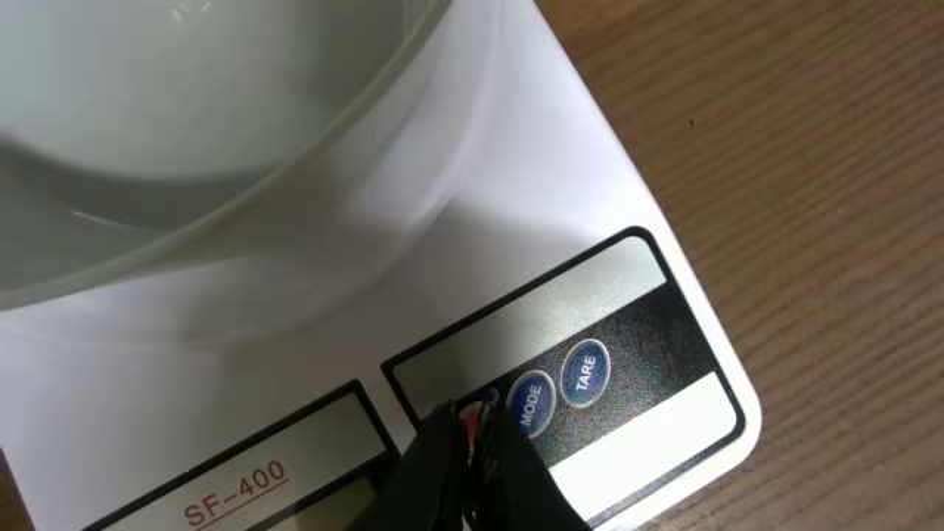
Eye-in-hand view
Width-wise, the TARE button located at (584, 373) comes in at 1 centimetre.
